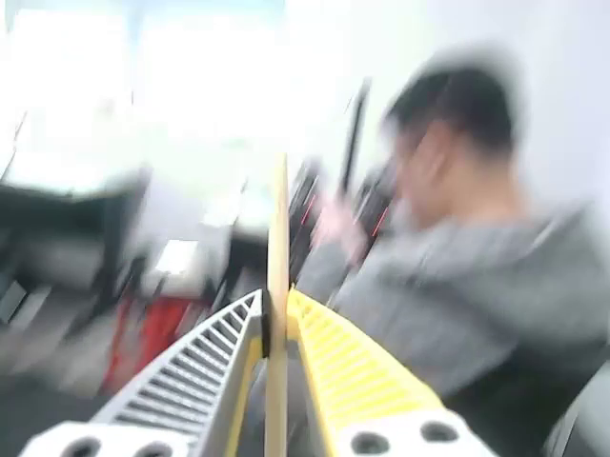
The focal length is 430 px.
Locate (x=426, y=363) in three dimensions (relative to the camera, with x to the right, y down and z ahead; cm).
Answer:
(15.2, 16.1, 50.0)

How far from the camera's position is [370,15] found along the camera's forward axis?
1.691m

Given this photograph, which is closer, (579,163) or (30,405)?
(30,405)

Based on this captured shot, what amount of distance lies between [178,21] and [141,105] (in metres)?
0.405

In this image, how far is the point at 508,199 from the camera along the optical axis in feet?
1.715

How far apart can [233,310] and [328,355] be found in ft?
0.102

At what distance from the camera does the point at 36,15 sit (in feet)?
6.475

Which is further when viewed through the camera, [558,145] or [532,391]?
[558,145]

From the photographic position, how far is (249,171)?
1945 mm

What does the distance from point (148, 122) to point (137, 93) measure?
13.4cm

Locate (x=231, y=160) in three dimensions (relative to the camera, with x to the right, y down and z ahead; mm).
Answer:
(-288, -286, 1964)

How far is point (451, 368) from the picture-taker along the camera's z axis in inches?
19.35

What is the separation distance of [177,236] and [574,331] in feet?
5.941

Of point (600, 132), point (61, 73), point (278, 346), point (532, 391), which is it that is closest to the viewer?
point (278, 346)

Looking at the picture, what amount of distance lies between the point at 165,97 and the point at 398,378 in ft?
6.804

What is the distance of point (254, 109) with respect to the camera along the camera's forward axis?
1.899 meters

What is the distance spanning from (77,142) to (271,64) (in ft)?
3.235

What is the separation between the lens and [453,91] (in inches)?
20.29

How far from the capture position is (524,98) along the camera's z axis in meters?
1.494

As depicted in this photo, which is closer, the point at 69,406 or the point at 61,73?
the point at 69,406

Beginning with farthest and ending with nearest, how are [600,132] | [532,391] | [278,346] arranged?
1. [600,132]
2. [532,391]
3. [278,346]

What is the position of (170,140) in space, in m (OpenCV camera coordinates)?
(-0.578, -0.385, 2.014)

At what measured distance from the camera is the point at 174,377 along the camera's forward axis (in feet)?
0.303
